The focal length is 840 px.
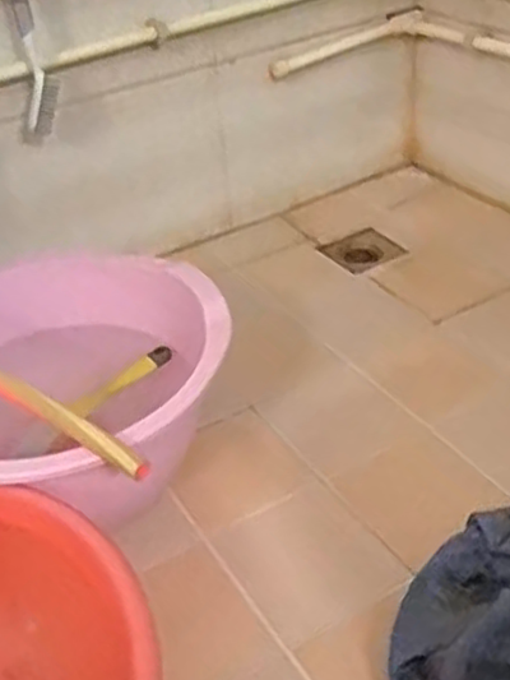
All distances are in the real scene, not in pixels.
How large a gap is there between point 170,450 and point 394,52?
2.814 feet

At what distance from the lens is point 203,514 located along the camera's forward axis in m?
0.906

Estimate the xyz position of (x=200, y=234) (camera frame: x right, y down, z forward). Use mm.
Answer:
(-92, -179, 1405)

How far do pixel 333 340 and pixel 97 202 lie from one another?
423 millimetres

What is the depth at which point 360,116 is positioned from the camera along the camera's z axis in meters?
1.440

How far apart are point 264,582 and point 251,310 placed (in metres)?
0.433

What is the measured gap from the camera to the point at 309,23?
1.296m

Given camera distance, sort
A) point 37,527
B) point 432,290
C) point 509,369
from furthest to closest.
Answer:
point 432,290
point 509,369
point 37,527

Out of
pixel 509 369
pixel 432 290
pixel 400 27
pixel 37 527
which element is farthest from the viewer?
pixel 400 27

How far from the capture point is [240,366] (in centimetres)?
114.7

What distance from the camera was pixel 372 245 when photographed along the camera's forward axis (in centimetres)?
135.6

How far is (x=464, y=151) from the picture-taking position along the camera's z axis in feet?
4.731

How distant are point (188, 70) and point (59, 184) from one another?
257 mm

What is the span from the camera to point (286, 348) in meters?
1.151

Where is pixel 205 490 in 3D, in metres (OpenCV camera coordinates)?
(-0.053, 0.161, 0.915)

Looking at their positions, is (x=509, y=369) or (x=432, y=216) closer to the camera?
(x=509, y=369)

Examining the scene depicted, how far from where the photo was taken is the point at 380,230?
55.12 inches

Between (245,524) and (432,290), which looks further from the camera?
(432,290)

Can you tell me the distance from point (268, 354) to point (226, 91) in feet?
1.422

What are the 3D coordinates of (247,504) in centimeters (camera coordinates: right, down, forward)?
(-0.8, 17.6, 91.6)

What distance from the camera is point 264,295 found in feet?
4.032

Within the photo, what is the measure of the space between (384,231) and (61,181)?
539 mm

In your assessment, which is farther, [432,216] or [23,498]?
[432,216]
